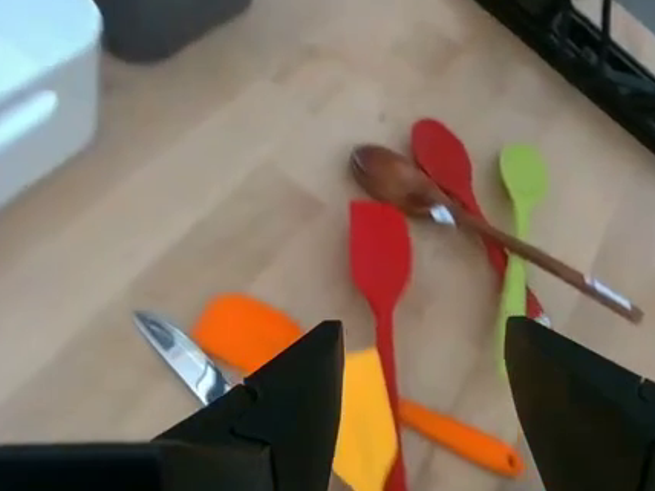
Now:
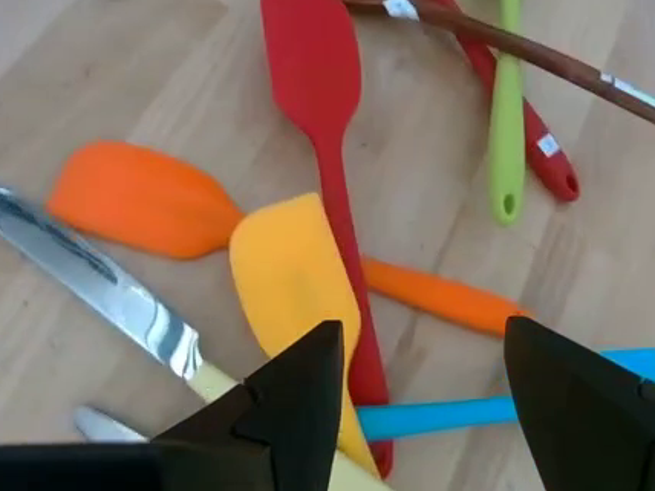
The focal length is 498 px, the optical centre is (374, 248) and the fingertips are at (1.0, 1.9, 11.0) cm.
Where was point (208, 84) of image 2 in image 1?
[306, 258]
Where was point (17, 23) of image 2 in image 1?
[189, 208]
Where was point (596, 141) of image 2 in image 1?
[582, 323]
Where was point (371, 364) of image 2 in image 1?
[398, 481]
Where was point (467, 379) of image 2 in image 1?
out of view
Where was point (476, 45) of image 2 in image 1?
[495, 246]
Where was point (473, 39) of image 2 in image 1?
[493, 242]
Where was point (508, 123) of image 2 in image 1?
[514, 306]
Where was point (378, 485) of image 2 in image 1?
out of view
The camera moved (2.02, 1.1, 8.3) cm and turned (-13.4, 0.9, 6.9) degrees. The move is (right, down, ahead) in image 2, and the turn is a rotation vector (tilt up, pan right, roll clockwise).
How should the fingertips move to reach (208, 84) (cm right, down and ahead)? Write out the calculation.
Match in image 1: (306, 258)
Lens distortion: small
Corrected for the turn = (306, 258) rotated by (13.4, -0.9, -6.9) degrees = (291, 149)
Parallax in x = 291 - 208 = 83 px
Pixels from centre = 291 - 374 = -83 px
Depth = (focal length * move right - pixels from centre * move ahead) / parallax = (498 * 2.02 - (-83) * 8.3) / 83 = (1005.96 - (-688.9)) / 83 = 1694.86 / 83 = 20.4 cm
Right of the camera = (x - centre x) * depth / focal length = (208 - 374) * 20.4 / 498 = -6.8 cm
Down from the camera = (y - centre y) * depth / focal length = (84 - 248) * 20.4 / 498 = -6.7 cm
From the fingertips = (right, down, depth) - fingertips = (-6.8, -6.7, 20.4) - (1.0, 1.9, 11.0) = (-7.8, -8.6, 9.4) cm
Would the fingertips close on that exact spot? no
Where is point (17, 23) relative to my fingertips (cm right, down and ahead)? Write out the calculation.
Match in image 1: (189, 208)
Lens distortion: small
Corrected for the turn = (189, 208) rotated by (13.4, -0.9, -6.9) degrees = (161, 111)
Parallax in x = 161 - 17 = 144 px
Pixels from centre = 161 - 374 = -213 px
Depth = (focal length * move right - pixels from centre * move ahead) / parallax = (498 * 2.02 - (-213) * 8.3) / 144 = (1005.96 - (-1767.9)) / 144 = 2773.86 / 144 = 19.3 cm
Right of the camera: about -14.0 cm
Down from the camera: about -8.9 cm
From the fingertips = (right, down, depth) - fingertips = (-14.0, -8.9, 19.3) - (1.0, 1.9, 11.0) = (-15.0, -10.8, 8.3) cm
Would the fingertips close on that exact spot? no
